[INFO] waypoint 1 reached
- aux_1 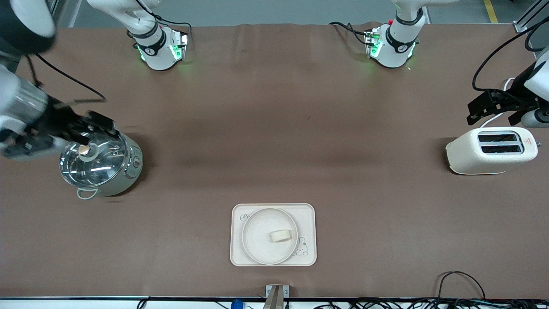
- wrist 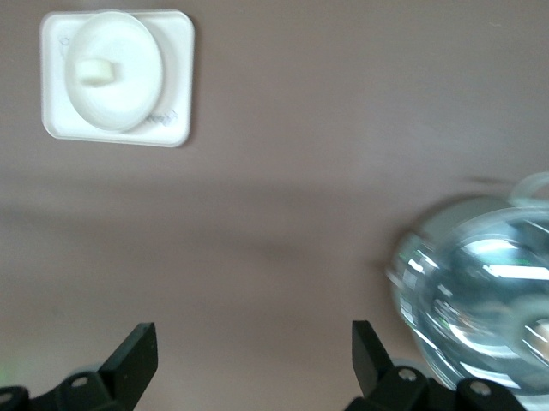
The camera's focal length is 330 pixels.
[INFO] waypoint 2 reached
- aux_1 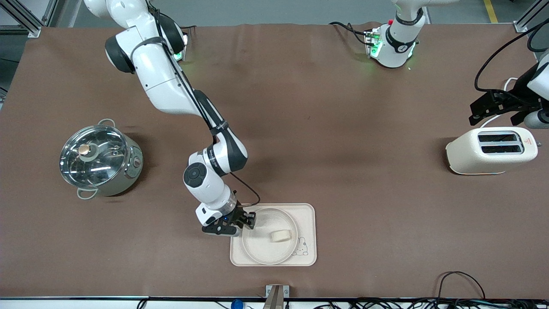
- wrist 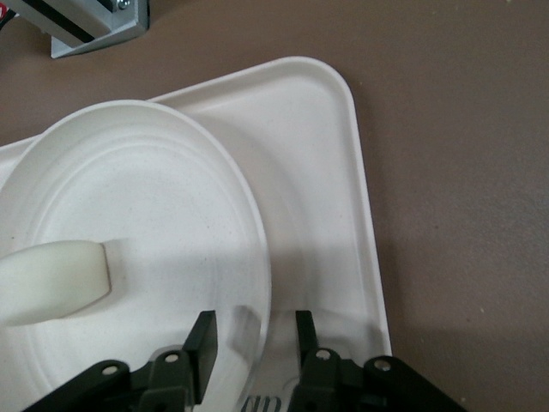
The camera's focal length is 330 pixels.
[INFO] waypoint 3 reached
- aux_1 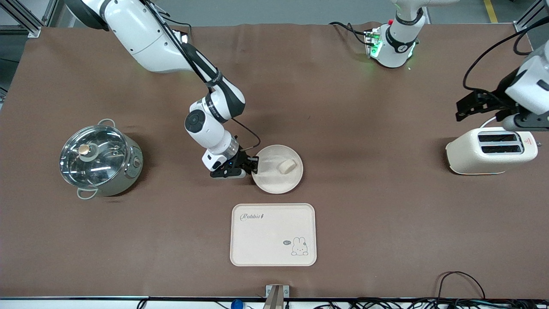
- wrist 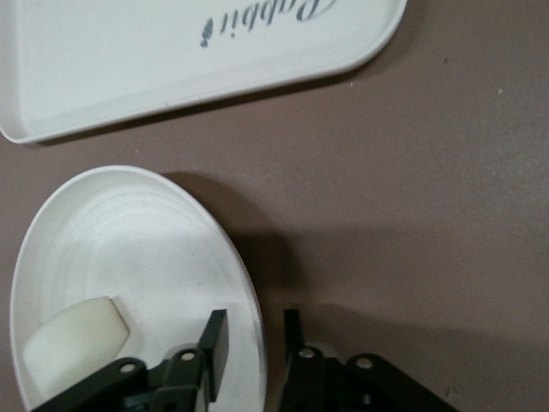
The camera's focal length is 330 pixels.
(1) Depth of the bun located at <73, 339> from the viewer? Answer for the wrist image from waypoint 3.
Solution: 19.0 cm
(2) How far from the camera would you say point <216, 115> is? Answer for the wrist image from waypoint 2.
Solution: 19.1 cm
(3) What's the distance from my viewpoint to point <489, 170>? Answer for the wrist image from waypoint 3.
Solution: 14.5 cm
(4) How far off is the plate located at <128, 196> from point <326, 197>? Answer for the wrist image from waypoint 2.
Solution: 11.9 cm
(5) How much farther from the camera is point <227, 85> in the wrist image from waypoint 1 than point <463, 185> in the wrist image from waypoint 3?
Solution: 39.5 cm
